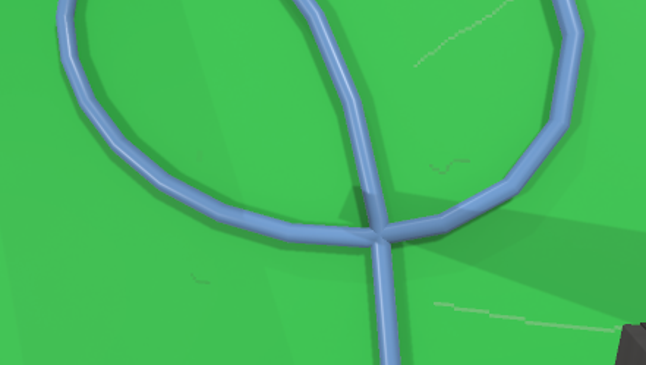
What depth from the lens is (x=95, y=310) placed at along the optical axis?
0.155 metres

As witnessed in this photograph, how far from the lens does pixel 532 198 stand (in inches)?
5.56

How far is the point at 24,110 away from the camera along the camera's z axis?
6.34 inches

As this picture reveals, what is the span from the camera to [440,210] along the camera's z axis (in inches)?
5.67

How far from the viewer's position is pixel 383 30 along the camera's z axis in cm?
14.8

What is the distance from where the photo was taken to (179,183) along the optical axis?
0.491 ft
